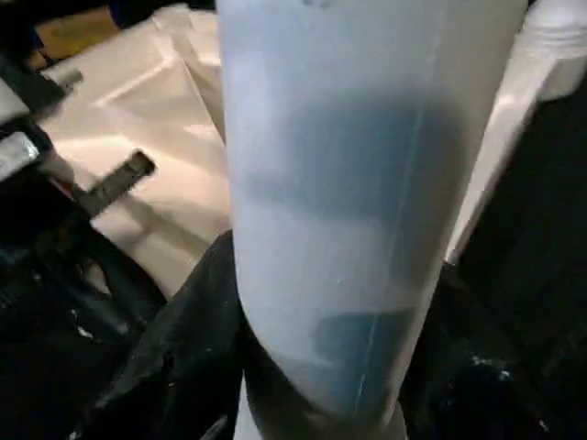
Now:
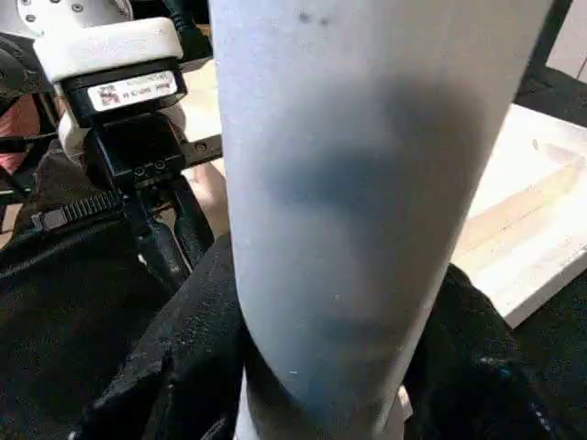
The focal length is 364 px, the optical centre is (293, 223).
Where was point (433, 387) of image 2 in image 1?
on the gripper
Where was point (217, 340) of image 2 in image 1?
on the gripper
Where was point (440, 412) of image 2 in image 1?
on the gripper
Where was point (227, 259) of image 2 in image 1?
on the gripper
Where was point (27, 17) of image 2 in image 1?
out of view
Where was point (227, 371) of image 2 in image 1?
on the gripper
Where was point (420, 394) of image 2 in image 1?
on the gripper
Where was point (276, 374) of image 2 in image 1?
on the gripper
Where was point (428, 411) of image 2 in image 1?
on the gripper
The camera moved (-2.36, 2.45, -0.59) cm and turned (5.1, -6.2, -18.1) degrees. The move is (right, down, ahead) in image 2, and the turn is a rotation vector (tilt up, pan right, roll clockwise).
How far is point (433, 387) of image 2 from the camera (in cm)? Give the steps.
Same point in image 1: it moves with the camera, so can't triangulate
Depth by eye ≈ 6.6 cm
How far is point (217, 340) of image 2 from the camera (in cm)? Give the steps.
Same point in image 1: it moves with the camera, so can't triangulate
Depth by eye ≈ 6.1 cm
